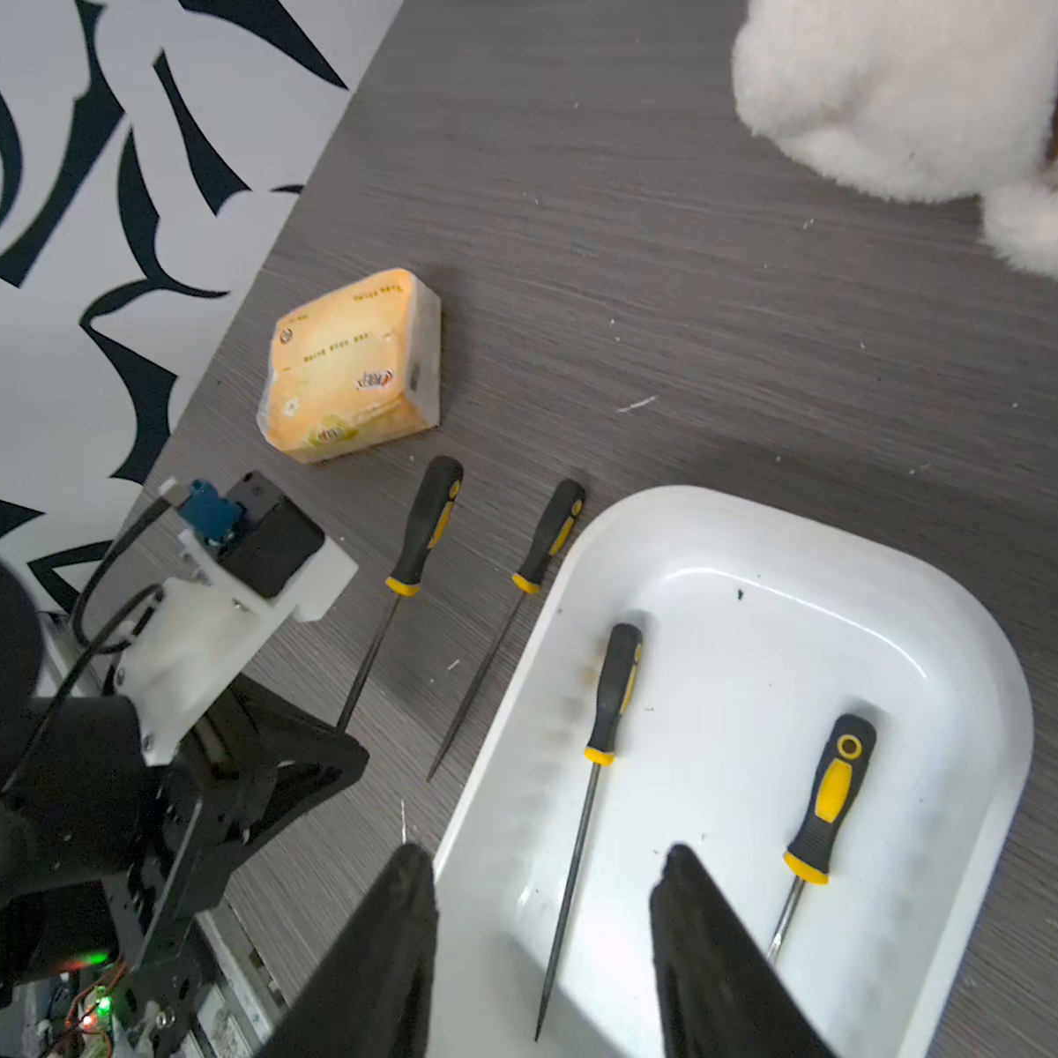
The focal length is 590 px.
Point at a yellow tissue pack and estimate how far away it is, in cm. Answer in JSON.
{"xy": [352, 354], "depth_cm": 39.9}
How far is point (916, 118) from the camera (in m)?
0.229
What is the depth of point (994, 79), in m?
0.208
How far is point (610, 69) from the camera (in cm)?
41.6
